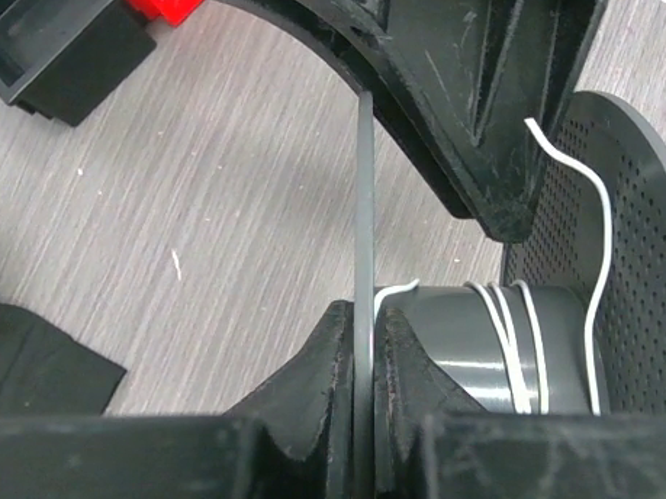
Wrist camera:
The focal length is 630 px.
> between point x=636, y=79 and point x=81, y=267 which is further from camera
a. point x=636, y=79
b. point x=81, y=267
b
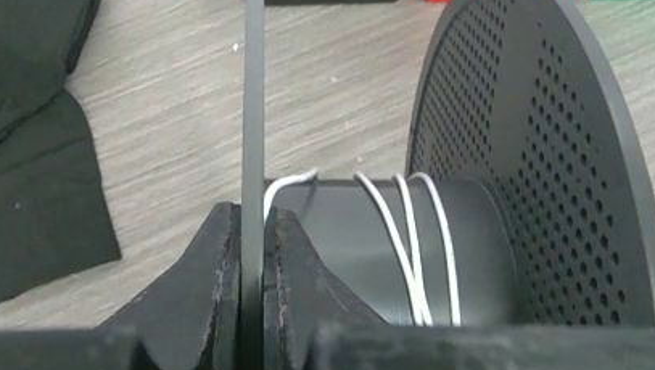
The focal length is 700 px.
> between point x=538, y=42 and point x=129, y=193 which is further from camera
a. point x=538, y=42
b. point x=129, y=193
b
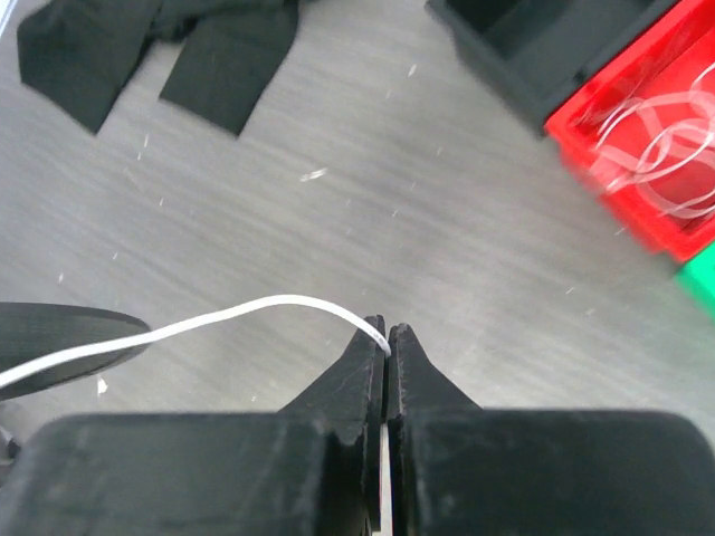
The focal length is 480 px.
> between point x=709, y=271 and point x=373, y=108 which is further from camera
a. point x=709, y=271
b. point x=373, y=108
b
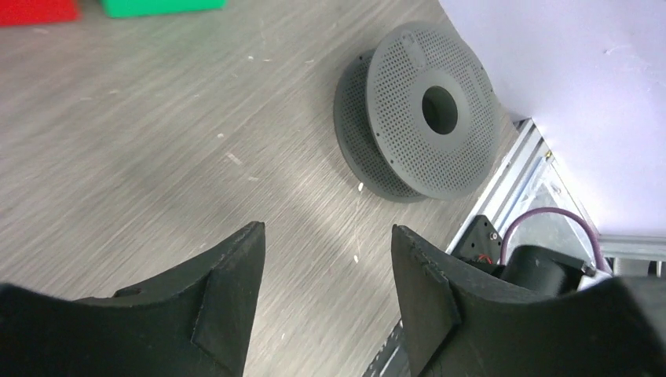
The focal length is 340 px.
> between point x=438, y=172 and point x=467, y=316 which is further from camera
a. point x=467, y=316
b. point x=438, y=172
b
